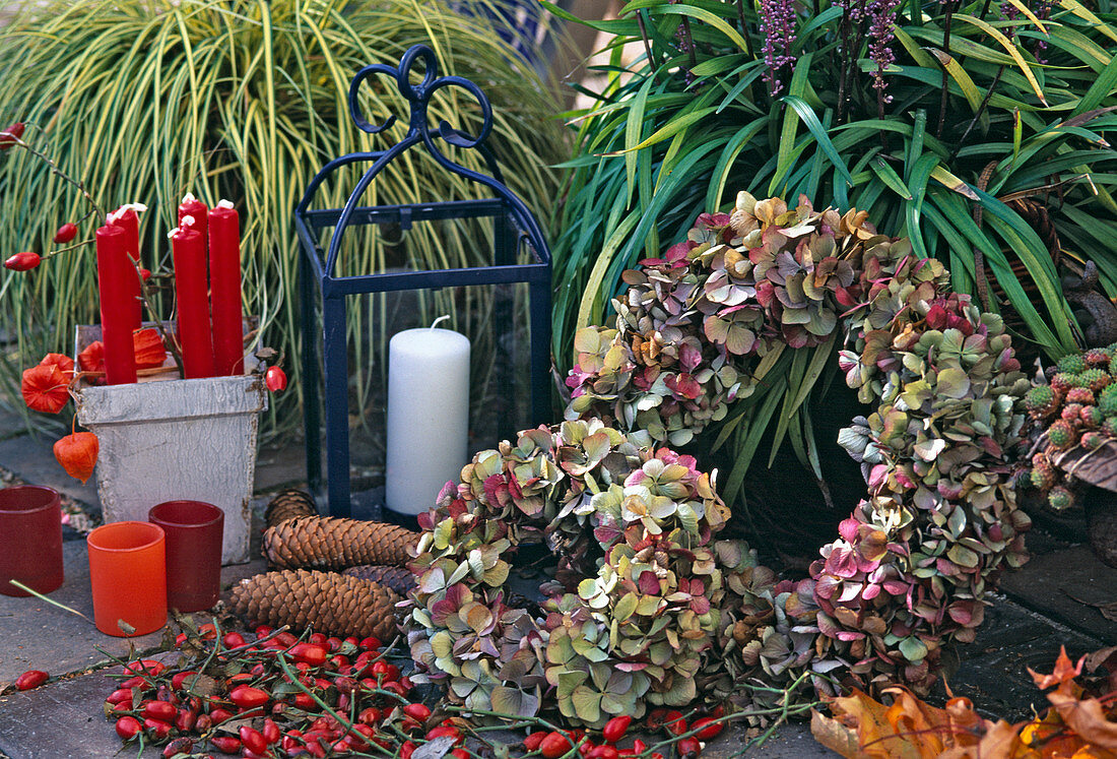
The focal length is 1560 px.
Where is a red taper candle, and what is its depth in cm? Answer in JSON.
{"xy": [224, 290], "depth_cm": 129.1}
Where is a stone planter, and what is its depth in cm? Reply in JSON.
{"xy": [177, 445], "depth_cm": 129.8}
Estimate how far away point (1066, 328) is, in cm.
111.8
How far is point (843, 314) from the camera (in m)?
1.13
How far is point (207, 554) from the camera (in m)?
1.25
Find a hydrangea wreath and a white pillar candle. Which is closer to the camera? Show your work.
Hydrangea wreath: pixel (674, 514), depth ≈ 111.6 cm
White pillar candle: pixel (424, 415), depth ≈ 132.7 cm
Depths: 111.6 < 132.7
Closer to the camera: hydrangea wreath
